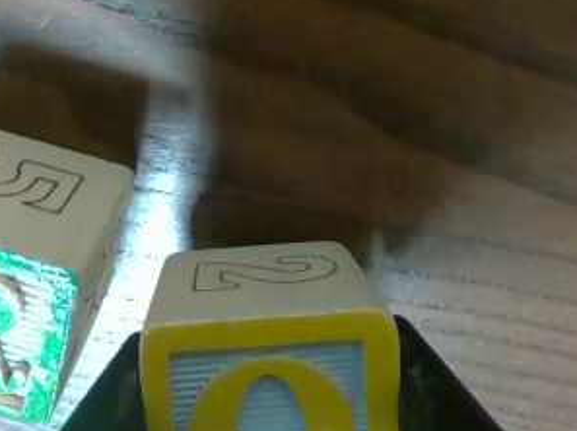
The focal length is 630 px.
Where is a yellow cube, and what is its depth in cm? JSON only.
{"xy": [269, 334], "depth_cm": 7.8}
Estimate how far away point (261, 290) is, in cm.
8.7
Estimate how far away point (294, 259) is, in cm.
9.9
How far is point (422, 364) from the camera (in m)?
0.078
